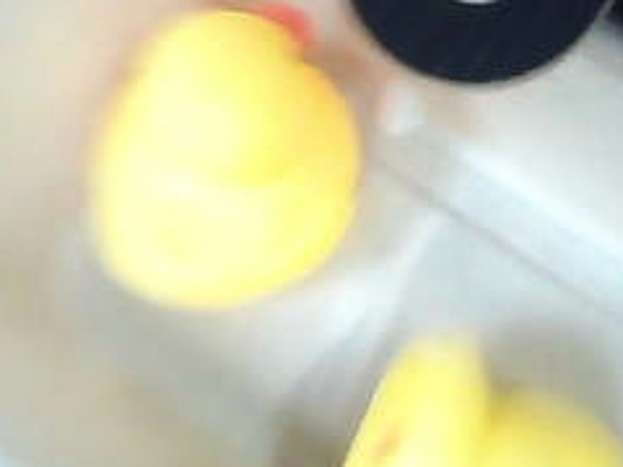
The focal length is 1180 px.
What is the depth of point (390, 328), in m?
0.223
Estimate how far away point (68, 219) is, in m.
0.231
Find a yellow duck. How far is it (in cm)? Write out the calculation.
Location: (221, 169)
Edges: (224, 11), (224, 307)
Size in the image = 307 − 11 = 296 px
Physical size ≈ 5.1 cm
Distance from the camera = focal length × physical size ÷ size in the image = 1180 × 5.1 ÷ 296 = 20.3 cm
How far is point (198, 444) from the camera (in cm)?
22.5
